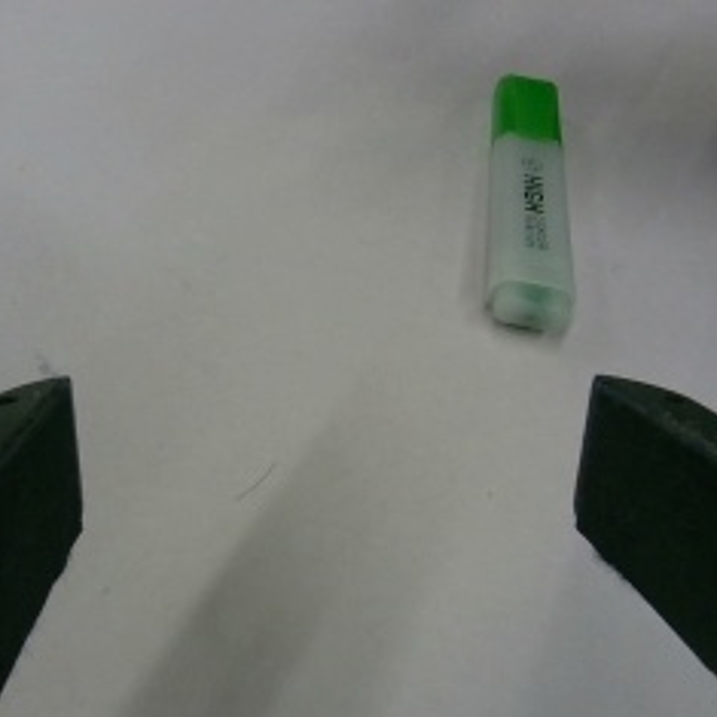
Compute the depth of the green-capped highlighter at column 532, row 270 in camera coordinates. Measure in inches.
7.7 in or so.
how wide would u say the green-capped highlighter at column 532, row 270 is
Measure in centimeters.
Something like 2.5 cm.
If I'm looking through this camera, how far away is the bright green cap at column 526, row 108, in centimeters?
It's 24.6 cm away.
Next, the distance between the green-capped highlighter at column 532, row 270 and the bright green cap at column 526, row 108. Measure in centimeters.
Roughly 8.6 cm in a straight line.
